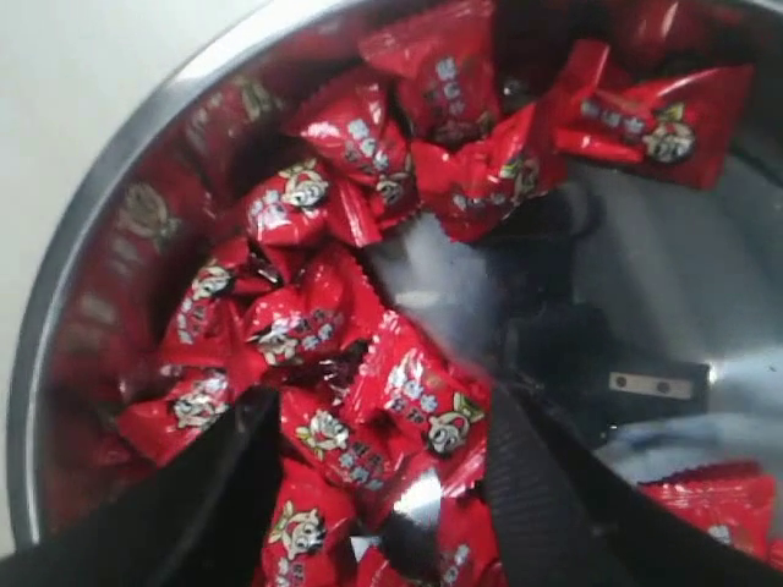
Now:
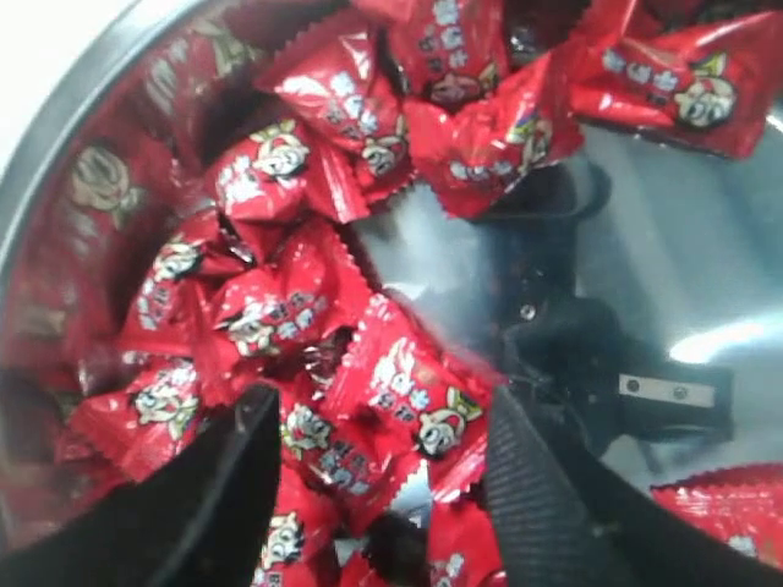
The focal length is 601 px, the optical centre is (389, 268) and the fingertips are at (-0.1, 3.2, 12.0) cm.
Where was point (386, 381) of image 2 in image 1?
[399, 387]
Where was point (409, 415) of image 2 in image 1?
[419, 417]
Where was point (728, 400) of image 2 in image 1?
[704, 392]
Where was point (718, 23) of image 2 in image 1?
[676, 78]
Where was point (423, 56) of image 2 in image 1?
[428, 105]
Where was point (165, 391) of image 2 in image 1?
[200, 399]
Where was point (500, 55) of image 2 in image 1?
[494, 104]
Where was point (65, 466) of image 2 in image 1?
[103, 471]
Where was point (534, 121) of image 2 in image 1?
[522, 160]
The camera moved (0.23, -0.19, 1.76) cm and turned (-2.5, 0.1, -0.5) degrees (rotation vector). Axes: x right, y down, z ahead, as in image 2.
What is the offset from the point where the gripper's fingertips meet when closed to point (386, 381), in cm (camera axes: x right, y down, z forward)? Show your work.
Same point in image 1: (399, 387)
Lens distortion: small
With the camera's turn undone = (399, 387) rotated by (2.5, -0.1, 0.5) degrees = (397, 360)
Parallax in y = 360 − 381 = -21 px
Pixels from centre = 360 − 268 = 92 px
Depth = (focal length × move down − pixels from centre × move ahead) / parallax = (601 × (-0.19) − 92 × 1.76) / (-21) = (-114.19 − 161.92) / (-21) = -276.11 / (-21) = 13.1 cm
Right of the camera = (x − centre x) × depth / focal length = (386 − 389) × 13.1 / 601 = -0.1 cm
Down from the camera = (y − centre y) × depth / focal length = (381 − 268) × 13.1 / 601 = 2.5 cm
From the fingertips = (right, down, depth) − fingertips = (-0.1, 2.5, 13.1) − (-0.1, 3.2, 12.0) = (0.0, -0.7, 1.1) cm
Would the fingertips close on that exact spot? maybe
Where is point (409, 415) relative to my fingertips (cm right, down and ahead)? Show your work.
Same point in image 1: (419, 417)
Lens distortion: small
With the camera's turn undone = (419, 417) rotated by (2.5, -0.1, 0.5) degrees = (416, 390)
Parallax in y = 390 − 415 = -25 px
Pixels from centre = 390 − 268 = 122 px
Depth = (focal length × move down − pixels from centre × move ahead) / parallax = (601 × (-0.19) − 122 × 1.76) / (-25) = (-114.19 − 214.72) / (-25) = -328.91 / (-25) = 13.2 cm
Right of the camera = (x − centre x) × depth / focal length = (409 − 389) × 13.2 / 601 = 0.4 cm
Down from the camera = (y − centre y) × depth / focal length = (415 − 268) × 13.2 / 601 = 3.2 cm
From the fingertips = (right, down, depth) − fingertips = (0.4, 3.2, 13.2) − (-0.1, 3.2, 12.0) = (0.5, 0.0, 1.2) cm
Would the fingertips close on that exact spot? maybe
